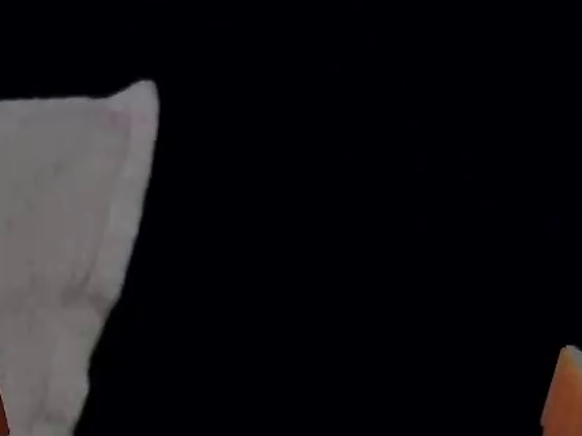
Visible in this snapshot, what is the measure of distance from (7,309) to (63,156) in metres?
0.07

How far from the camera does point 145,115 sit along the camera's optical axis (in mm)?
284

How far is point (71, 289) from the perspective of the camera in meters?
0.25

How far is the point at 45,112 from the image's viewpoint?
295 millimetres

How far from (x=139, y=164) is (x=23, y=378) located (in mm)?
89

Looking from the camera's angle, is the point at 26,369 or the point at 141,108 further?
the point at 141,108

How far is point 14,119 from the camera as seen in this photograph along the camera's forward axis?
0.29 metres

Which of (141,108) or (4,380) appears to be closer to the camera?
(4,380)

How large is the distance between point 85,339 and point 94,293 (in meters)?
0.02

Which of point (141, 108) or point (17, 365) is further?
point (141, 108)

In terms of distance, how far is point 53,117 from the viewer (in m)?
0.29

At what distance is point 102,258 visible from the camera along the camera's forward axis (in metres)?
0.26

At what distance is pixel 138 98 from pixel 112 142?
21mm

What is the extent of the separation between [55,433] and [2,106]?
14.7 centimetres

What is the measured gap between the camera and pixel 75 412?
22.9 centimetres

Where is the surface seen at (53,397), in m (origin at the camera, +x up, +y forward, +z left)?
(-0.058, 0.232, 0.078)

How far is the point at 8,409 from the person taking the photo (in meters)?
0.23

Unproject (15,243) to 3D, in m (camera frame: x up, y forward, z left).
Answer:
(-0.009, 0.263, 0.101)

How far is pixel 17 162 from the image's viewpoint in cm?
28.3

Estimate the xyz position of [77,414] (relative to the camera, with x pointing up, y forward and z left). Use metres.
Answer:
(-0.063, 0.229, 0.069)

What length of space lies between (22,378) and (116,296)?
0.04 metres
